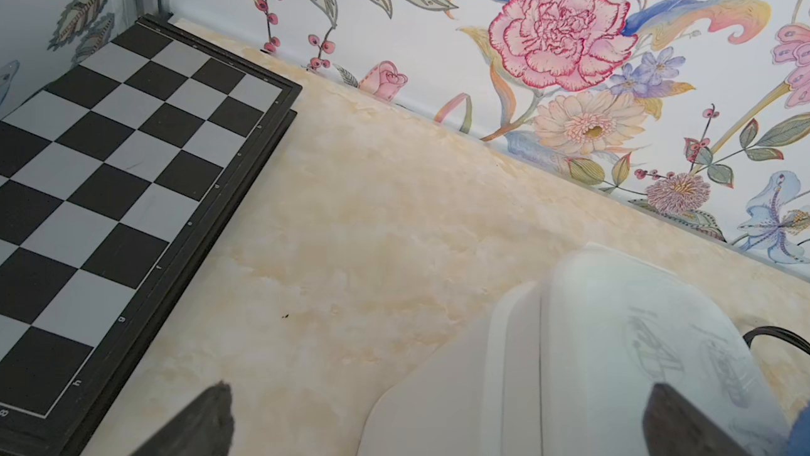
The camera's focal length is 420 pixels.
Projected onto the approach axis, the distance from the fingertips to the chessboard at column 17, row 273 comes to 0.134 metres.
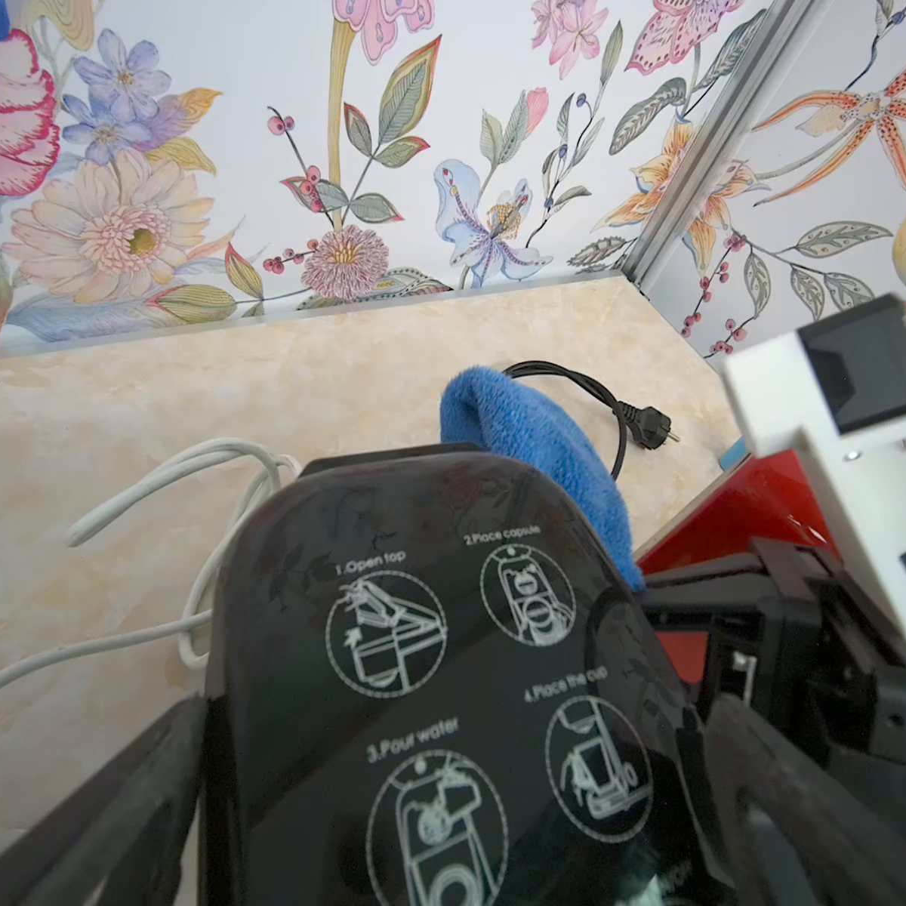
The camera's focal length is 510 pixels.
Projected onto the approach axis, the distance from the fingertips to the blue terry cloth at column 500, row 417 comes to 0.100 metres.
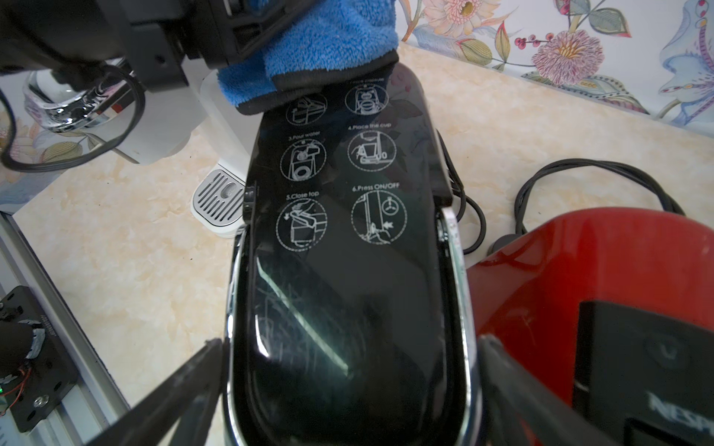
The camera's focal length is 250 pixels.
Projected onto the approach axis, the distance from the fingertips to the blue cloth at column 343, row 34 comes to 0.087 metres.
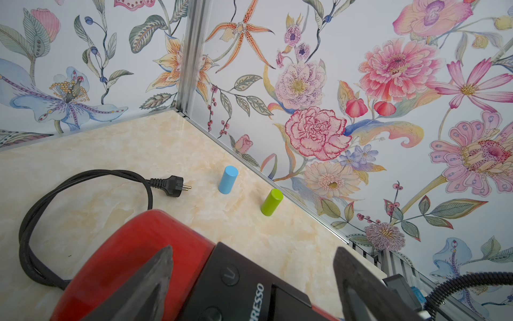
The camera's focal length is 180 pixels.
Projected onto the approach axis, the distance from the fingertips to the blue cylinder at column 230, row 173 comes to 0.261 metres.
